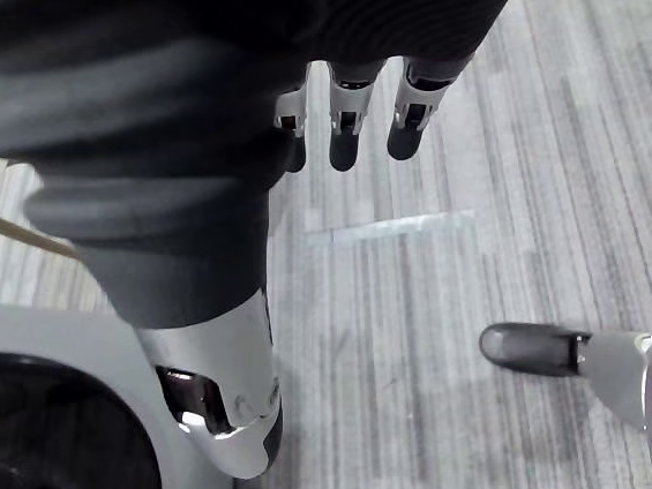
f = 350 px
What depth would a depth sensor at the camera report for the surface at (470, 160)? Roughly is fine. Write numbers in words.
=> Six hundred thirty millimetres
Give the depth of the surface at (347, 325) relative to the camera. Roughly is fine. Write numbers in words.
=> Six hundred twenty-three millimetres
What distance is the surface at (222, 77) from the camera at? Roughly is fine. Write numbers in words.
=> Forty-two millimetres
